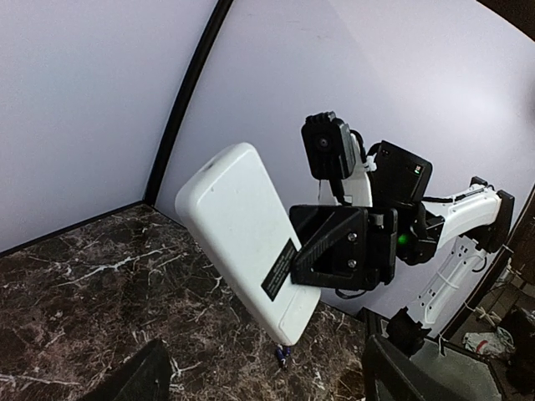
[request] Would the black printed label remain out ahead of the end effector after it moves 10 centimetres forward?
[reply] Nope.
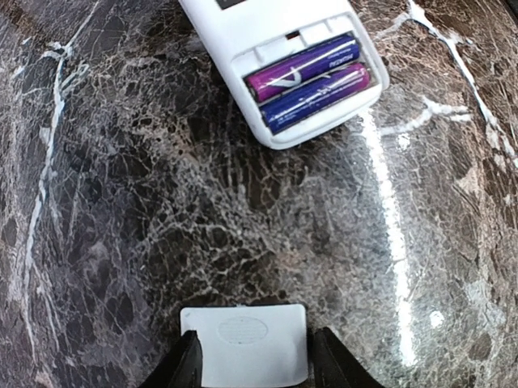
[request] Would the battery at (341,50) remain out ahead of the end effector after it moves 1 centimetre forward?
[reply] Yep.
